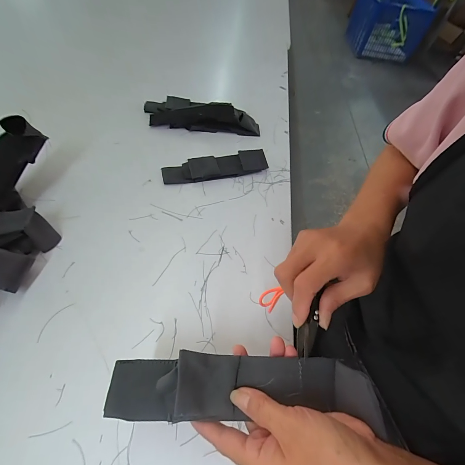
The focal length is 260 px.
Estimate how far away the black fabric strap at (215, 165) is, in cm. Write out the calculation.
Endpoints: (161, 175), (266, 159)
Actual size ≈ 19.5 cm
Apparent size = √((266 - 161)² + (175 - 159)²) = 106 px
Distance = focal length · actual size / apparent size = 260 · 19.5 / 106 = 47.8 cm
